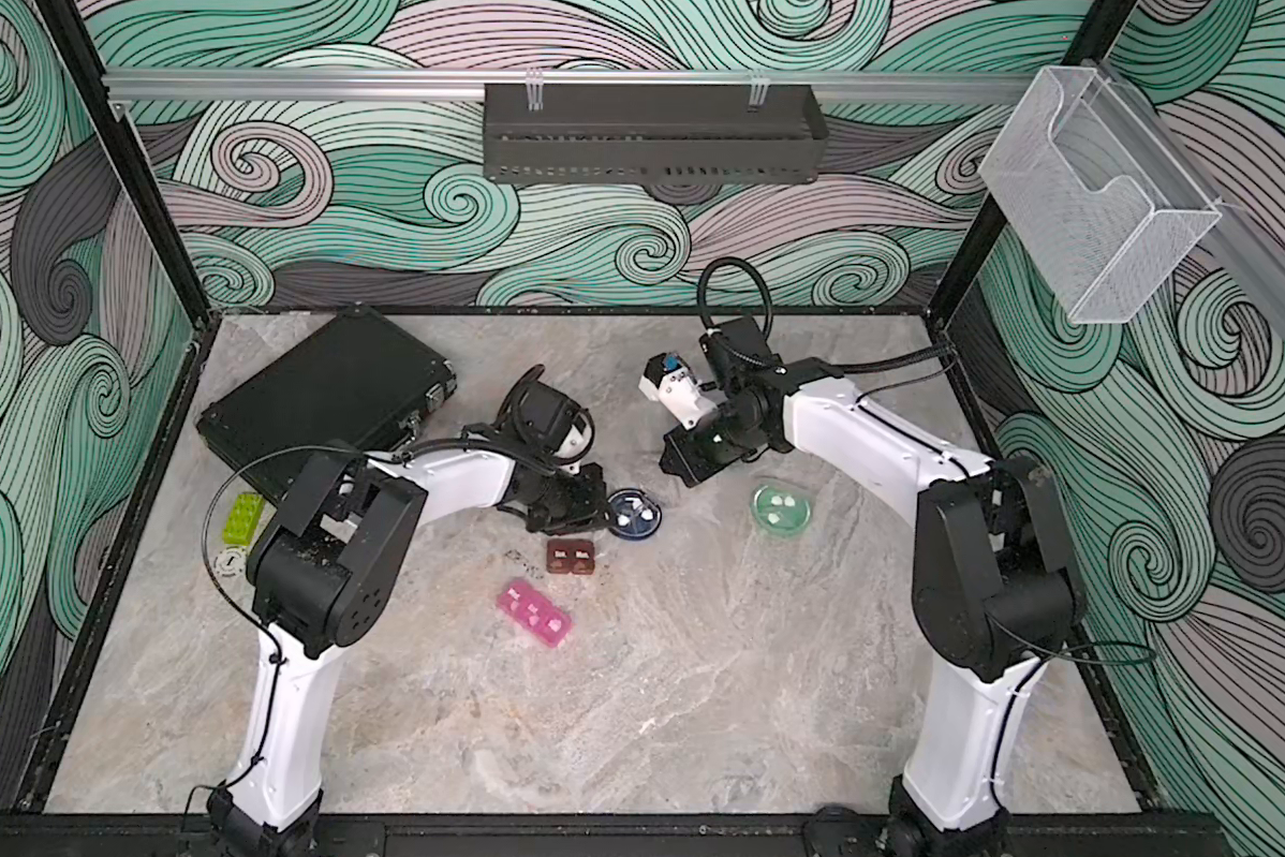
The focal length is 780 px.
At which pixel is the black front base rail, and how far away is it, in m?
(605, 843), 0.773 m
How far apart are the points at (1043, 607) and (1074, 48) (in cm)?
75.3
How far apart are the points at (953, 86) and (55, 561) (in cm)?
122.7
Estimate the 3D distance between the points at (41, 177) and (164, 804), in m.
0.696
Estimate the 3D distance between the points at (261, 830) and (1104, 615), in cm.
95.0
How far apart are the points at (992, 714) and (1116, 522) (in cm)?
50.0
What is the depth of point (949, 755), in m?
0.604
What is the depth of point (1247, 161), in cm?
74.4
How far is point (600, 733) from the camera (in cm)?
83.3
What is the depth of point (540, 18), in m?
0.913
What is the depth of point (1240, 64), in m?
0.760
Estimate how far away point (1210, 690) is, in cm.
78.9
